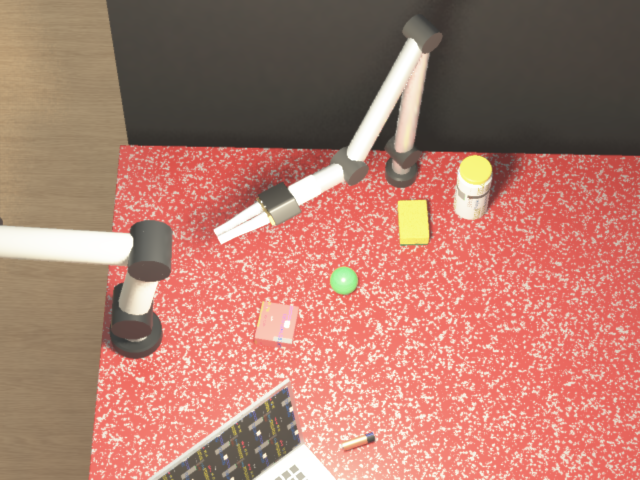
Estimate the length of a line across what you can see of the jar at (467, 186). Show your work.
True size: about 6.9 cm
Edge pixels: (456, 184), (489, 190)
Size in the image = sqrt((489 - 456)^2 + (190 - 184)^2) = 34 px
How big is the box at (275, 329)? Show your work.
True size: about 9.0 cm
Edge pixels: (272, 346), (281, 304)
Size in the image = sqrt((281 - 272)^2 + (346 - 304)^2) = 43 px
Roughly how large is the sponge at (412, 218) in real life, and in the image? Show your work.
True size: about 9.6 cm
Edge pixels: (411, 200), (414, 244)
Size in the image = sqrt((414 - 411)^2 + (244 - 200)^2) = 44 px
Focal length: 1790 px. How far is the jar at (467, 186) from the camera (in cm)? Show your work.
Depth = focal length * true size / size in the image = 1790 * 6.9 / 34 = 363.3 cm
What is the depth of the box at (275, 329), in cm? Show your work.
Depth = focal length * true size / size in the image = 1790 * 9.0 / 43 = 374.7 cm
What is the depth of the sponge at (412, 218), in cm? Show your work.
Depth = focal length * true size / size in the image = 1790 * 9.6 / 44 = 390.5 cm
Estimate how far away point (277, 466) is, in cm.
341.3
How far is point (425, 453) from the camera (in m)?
3.441
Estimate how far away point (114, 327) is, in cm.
344.3
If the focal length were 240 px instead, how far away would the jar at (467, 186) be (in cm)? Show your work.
Depth = focal length * true size / size in the image = 240 * 6.9 / 34 = 48.7 cm
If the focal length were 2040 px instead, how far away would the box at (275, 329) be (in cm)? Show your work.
Depth = focal length * true size / size in the image = 2040 * 9.0 / 43 = 427.0 cm
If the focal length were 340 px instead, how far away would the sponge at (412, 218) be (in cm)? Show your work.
Depth = focal length * true size / size in the image = 340 * 9.6 / 44 = 74.2 cm
